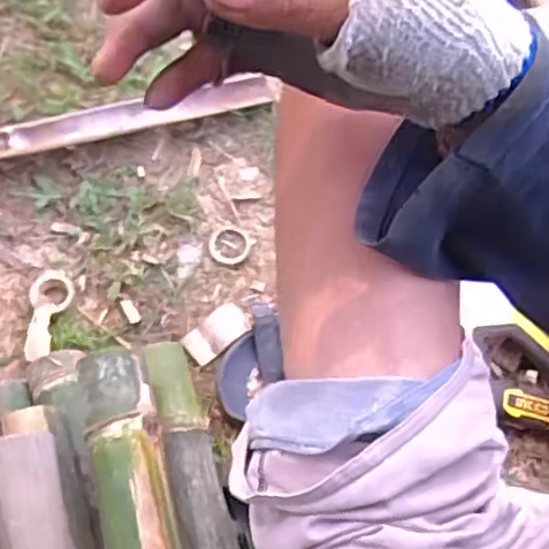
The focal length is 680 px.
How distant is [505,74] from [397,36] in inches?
2.77

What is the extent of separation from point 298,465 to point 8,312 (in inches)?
21.32

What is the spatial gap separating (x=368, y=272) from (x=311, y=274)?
1.34 inches

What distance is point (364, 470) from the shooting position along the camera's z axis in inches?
14.80

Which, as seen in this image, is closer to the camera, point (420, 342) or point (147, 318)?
point (420, 342)

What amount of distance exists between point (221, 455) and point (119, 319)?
0.679 ft

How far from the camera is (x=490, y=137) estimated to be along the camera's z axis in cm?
32.1

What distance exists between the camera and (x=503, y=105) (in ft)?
1.02

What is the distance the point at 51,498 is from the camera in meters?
0.55

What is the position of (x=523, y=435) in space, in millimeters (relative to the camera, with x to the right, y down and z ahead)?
(278, 185, 778)

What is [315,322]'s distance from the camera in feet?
1.30

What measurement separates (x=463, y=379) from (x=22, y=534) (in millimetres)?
369

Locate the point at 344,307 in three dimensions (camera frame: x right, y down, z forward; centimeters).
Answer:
(3.8, 2.0, 38.6)

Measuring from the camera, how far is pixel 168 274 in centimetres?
84.2

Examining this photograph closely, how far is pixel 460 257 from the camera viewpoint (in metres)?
0.40

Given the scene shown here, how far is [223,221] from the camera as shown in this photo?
0.88 m

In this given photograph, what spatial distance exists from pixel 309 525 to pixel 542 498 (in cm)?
21.1

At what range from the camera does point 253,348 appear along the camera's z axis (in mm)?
782

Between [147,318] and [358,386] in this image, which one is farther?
[147,318]

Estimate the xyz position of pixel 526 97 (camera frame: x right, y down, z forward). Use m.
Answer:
(0.108, -0.075, 0.312)
